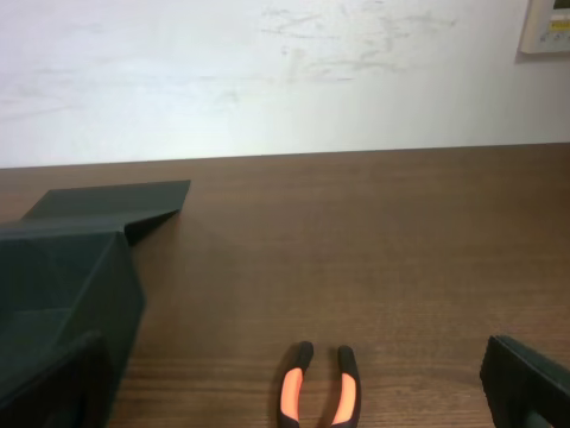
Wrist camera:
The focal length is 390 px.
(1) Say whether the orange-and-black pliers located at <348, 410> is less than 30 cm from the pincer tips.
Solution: yes
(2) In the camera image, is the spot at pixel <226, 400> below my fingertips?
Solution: yes
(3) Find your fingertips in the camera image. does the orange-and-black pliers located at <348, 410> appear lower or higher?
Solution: lower
